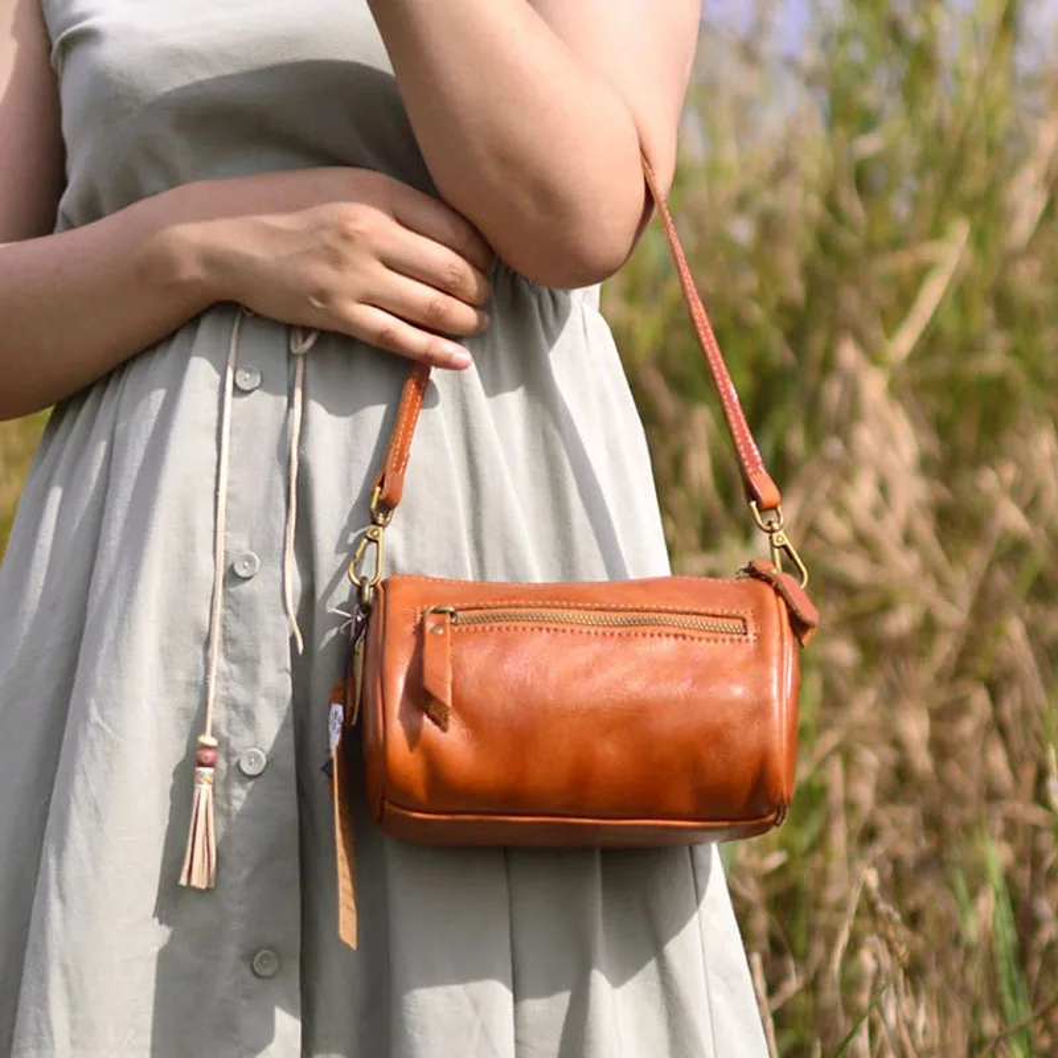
Where along the depth axis is the leather tassel, counting from the camera?
(A) 1120 millimetres
(B) 704 millimetres
Answer: A
Along the viewing direction, how far away is the brass swivel clasp at (x=366, y=542)?
(A) 2440 millimetres
(B) 527 millimetres
(C) 1134 millimetres
(D) 5250 millimetres
Answer: C
How far back from the lens is the brown leather handbag?
(A) 1090 millimetres
(B) 1746 millimetres
Answer: A
Is the point at (x=590, y=134) in excess of 600 millimetres from the lens?
(A) No
(B) Yes
Answer: B
Estimate the true distance between the leather tassel at (x=203, y=821) and the brown leather handbag at (x=574, y=684).
(A) 183 millimetres
(B) 292 millimetres
Answer: A
Less than 900 millimetres between the lens and the point at (x=169, y=68)?
(A) No
(B) Yes
Answer: A
